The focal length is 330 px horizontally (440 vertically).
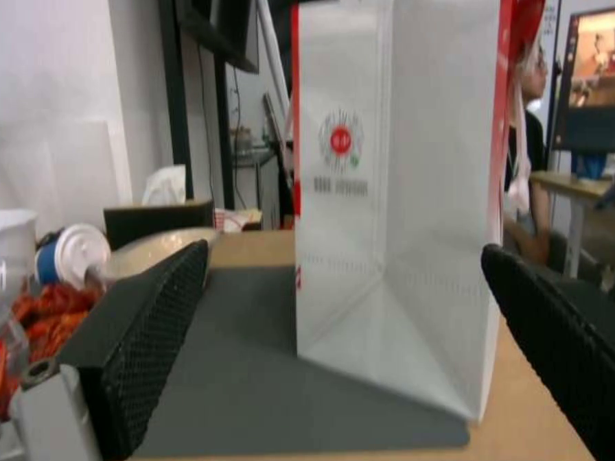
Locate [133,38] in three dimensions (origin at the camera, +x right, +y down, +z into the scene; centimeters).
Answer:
(-45.1, -37.5, 87.5)

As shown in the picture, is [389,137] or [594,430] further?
[389,137]

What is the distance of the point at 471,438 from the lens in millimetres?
268

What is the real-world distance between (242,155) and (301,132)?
1.626 metres

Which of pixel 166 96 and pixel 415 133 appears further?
pixel 166 96

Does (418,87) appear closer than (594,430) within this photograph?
No

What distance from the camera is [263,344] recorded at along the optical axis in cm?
41.6

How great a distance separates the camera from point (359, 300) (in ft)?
1.085

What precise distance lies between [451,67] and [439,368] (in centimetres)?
19.2

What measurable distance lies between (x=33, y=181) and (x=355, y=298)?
94.3 cm

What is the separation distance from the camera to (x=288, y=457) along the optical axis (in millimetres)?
271

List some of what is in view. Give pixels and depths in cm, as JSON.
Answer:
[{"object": "bag", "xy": [397, 195], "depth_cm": 29.6}]

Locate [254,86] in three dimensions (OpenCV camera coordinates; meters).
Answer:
(-0.422, -0.875, 2.724)

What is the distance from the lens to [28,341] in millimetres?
421

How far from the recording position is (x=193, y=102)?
3.634ft

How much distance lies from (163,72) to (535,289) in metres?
1.104

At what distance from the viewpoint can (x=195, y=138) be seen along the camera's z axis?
3.692 ft

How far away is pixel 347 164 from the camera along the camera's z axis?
317mm
